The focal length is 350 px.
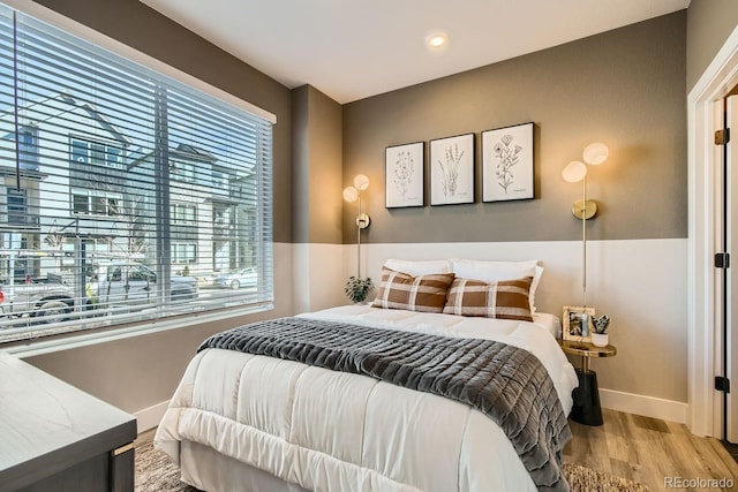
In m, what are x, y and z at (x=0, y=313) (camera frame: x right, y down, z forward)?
(-1.82, 0.34, 1.74)

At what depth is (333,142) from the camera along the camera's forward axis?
3.71 meters

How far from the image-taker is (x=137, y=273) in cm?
228

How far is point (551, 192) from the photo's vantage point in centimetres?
278

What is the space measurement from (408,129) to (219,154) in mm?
1747

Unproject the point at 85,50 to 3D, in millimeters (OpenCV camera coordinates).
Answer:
(-1639, -1135, 2037)

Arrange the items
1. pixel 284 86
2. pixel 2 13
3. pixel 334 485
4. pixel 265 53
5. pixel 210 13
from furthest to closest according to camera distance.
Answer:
pixel 284 86, pixel 265 53, pixel 210 13, pixel 2 13, pixel 334 485

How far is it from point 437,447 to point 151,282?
6.95 feet

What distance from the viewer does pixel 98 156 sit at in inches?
82.9

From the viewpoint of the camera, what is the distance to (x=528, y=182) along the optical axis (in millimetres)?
2834

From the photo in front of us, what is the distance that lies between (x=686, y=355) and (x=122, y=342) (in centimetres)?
363

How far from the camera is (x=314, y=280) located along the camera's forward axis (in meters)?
3.41

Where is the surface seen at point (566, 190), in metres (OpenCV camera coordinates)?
(1.53, -0.43, 2.71)

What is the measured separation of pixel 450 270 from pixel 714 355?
1.69m

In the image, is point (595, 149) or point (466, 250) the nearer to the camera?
point (595, 149)

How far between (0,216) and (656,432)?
3.90 meters

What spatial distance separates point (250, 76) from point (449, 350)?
281 cm

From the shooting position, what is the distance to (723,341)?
6.93 ft

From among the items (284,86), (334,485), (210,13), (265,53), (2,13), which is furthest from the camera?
(284,86)

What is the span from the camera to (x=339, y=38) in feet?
8.75

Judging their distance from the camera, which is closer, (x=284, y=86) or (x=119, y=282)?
(x=119, y=282)

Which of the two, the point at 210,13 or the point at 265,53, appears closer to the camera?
the point at 210,13

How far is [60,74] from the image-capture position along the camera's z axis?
6.37ft
